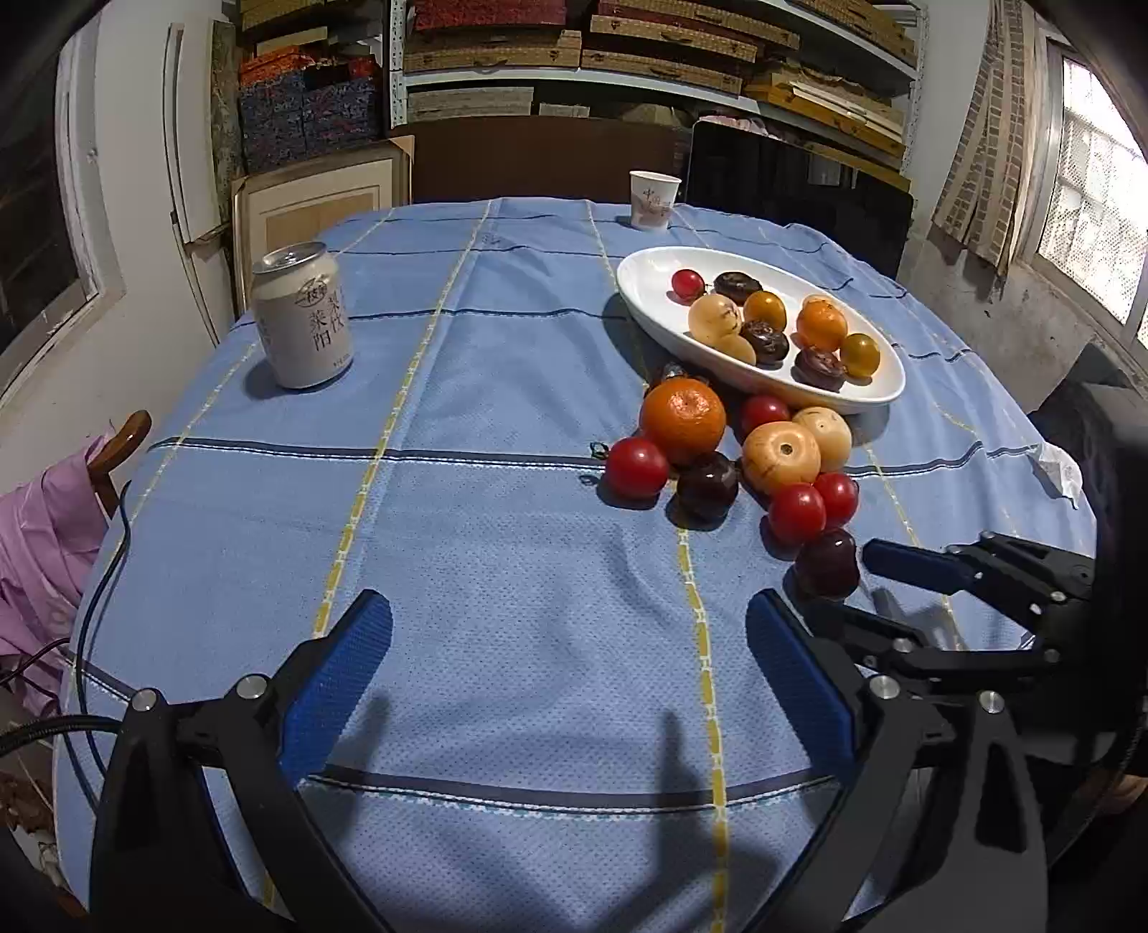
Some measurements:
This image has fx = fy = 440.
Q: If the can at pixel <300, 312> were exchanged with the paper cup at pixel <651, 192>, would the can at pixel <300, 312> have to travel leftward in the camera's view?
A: no
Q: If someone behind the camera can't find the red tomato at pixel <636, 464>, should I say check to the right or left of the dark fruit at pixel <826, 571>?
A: left
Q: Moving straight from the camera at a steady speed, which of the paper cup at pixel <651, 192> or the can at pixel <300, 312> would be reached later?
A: the paper cup
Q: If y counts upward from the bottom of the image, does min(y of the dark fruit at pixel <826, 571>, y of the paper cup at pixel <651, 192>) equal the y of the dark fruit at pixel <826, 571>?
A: yes
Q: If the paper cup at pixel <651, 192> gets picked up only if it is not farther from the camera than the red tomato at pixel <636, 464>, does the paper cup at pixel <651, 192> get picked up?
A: no
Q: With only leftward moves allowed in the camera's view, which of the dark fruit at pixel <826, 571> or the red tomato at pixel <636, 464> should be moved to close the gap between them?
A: the dark fruit
